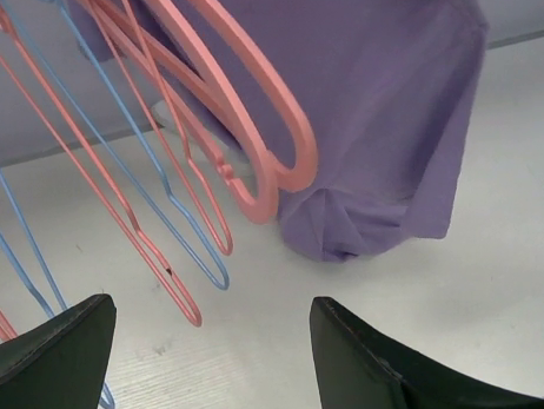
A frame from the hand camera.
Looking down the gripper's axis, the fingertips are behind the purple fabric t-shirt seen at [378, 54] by 259 mm.
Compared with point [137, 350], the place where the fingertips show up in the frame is higher.
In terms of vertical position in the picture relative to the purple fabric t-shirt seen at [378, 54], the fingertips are further down.
